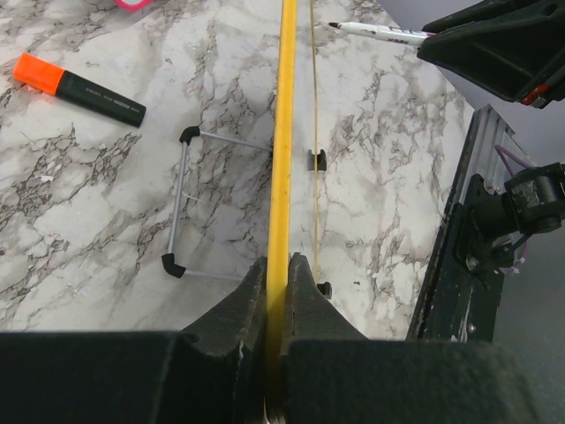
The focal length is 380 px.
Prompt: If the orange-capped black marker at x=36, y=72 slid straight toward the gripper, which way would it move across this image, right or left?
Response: right

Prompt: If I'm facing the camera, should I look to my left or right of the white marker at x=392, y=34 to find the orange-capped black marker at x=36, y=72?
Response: right

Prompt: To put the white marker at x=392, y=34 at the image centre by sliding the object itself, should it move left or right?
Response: left

